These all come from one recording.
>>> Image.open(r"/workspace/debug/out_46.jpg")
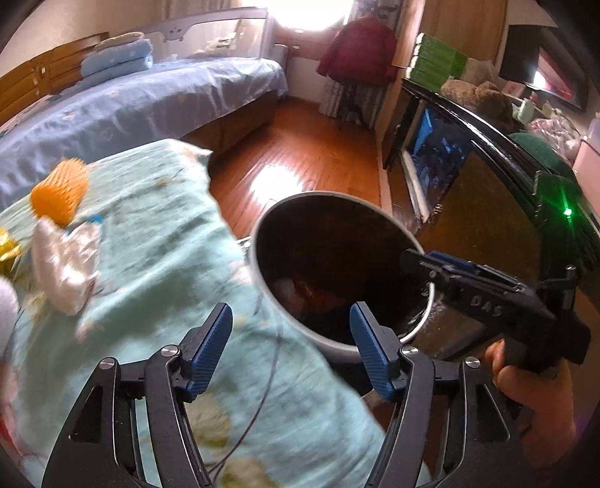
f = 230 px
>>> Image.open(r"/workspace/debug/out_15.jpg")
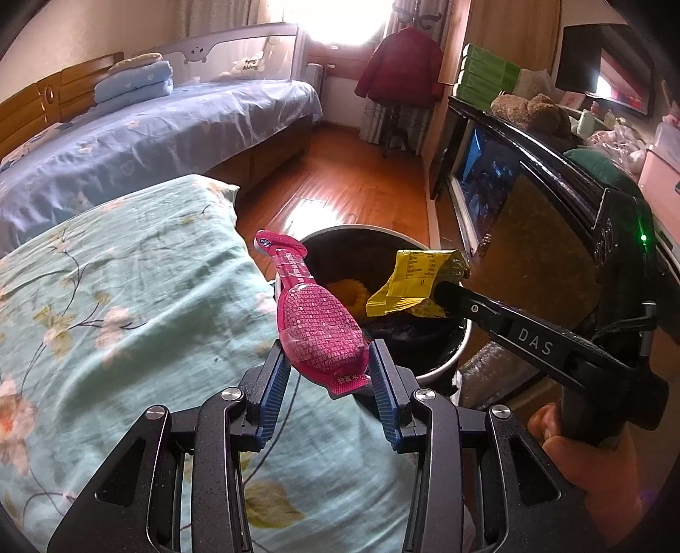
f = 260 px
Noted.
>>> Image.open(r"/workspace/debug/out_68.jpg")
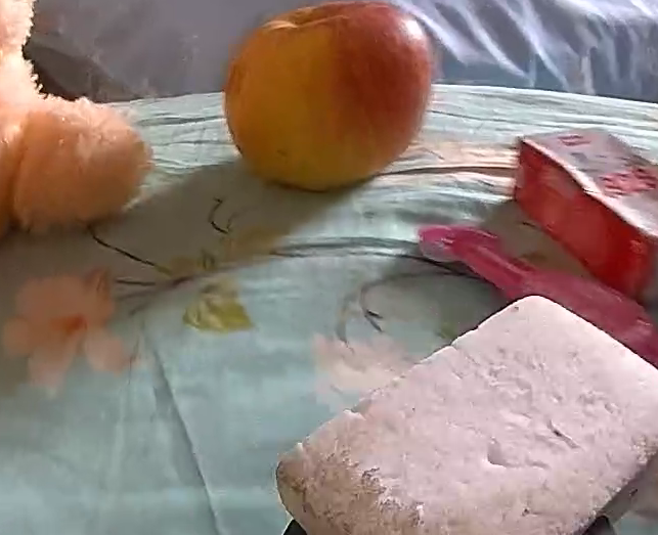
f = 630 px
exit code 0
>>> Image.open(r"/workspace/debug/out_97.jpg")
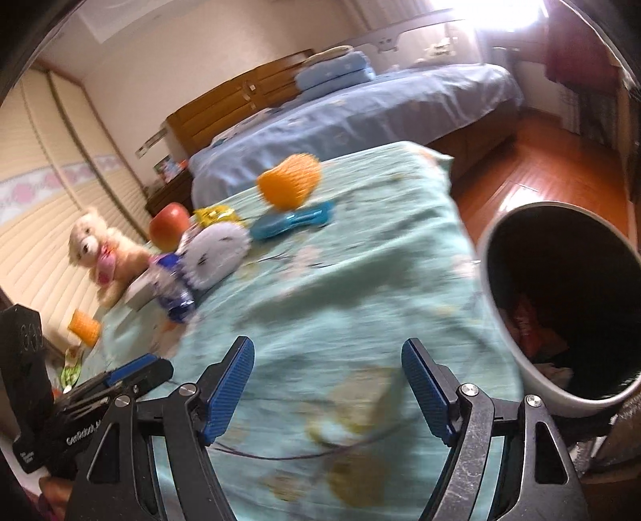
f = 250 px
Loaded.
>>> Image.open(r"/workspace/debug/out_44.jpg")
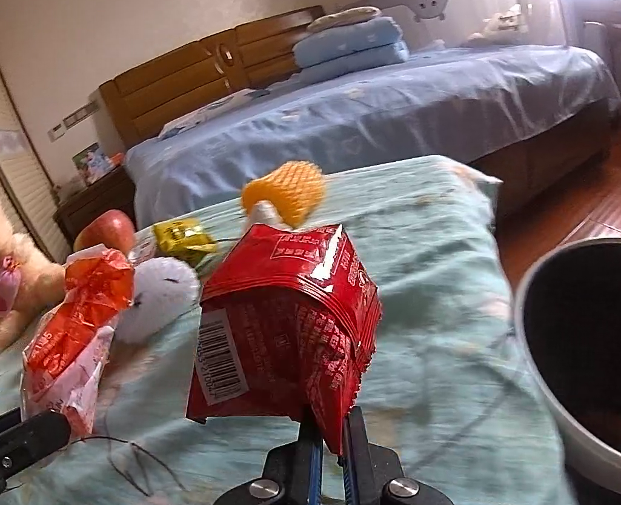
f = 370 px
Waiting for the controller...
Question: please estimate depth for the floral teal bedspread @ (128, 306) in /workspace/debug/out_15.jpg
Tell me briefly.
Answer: 0.173 metres from the camera.

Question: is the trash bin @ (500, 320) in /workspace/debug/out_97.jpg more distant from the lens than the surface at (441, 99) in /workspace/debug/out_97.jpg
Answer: No

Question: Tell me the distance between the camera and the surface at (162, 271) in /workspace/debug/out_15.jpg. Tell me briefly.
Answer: Roughly 0.204 metres.

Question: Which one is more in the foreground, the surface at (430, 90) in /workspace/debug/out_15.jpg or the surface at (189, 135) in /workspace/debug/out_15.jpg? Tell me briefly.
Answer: It looks like the surface at (189, 135) in /workspace/debug/out_15.jpg is nearer.

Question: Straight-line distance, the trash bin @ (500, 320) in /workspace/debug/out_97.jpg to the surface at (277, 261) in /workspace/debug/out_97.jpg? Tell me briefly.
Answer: Somewhere around 0.196 metres.

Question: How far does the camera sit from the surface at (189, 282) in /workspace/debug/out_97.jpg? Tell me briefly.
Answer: It's about 0.233 metres away.

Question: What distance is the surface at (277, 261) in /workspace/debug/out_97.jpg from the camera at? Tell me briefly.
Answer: Close to 0.237 metres.

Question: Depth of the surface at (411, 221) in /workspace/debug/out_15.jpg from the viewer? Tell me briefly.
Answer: I'd estimate 1.235 metres.

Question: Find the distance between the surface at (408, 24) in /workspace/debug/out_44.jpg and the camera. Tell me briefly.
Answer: It's about 1.999 metres away.

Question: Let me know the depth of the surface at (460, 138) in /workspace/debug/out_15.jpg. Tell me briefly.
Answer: Maybe 0.885 metres.

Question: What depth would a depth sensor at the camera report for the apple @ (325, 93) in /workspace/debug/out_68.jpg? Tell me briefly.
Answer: Maybe 0.246 metres.

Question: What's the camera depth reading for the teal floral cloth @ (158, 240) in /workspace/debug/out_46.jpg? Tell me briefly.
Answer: Its depth is about 0.172 metres.

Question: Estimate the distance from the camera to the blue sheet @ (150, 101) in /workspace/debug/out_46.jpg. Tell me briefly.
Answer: About 0.475 metres from the camera.

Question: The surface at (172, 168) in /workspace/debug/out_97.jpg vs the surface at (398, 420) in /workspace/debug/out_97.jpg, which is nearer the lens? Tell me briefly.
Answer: The surface at (398, 420) in /workspace/debug/out_97.jpg is closer.

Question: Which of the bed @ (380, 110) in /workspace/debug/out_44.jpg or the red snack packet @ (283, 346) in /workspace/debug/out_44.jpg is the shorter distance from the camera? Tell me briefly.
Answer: It's the red snack packet.

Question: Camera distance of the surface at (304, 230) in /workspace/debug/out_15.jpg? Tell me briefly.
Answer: About 1.058 metres.

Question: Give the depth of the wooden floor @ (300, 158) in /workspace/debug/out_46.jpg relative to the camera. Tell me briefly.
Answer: It's about 1.295 metres away.

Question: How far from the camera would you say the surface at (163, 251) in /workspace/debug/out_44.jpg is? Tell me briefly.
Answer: The surface at (163, 251) in /workspace/debug/out_44.jpg sits about 0.335 metres away.

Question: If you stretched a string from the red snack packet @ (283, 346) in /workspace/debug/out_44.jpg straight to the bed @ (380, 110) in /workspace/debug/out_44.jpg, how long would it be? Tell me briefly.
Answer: Around 0.688 metres, point to point.

